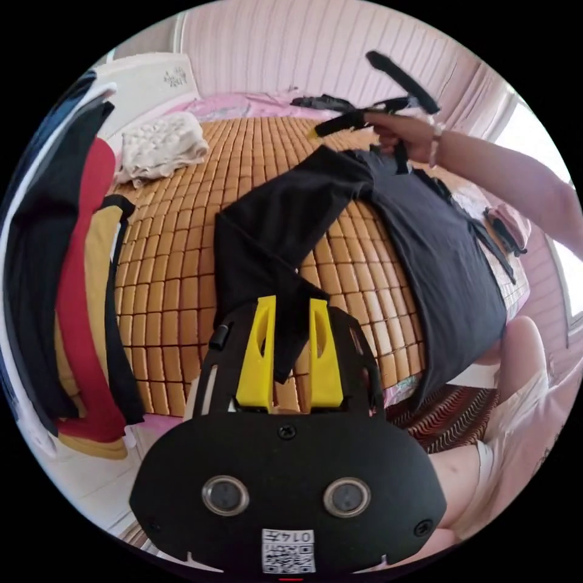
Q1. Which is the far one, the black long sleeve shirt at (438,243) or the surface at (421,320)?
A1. the black long sleeve shirt at (438,243)

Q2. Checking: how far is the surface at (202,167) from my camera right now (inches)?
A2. 11.7 inches

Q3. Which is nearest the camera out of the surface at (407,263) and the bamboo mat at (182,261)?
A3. the bamboo mat at (182,261)

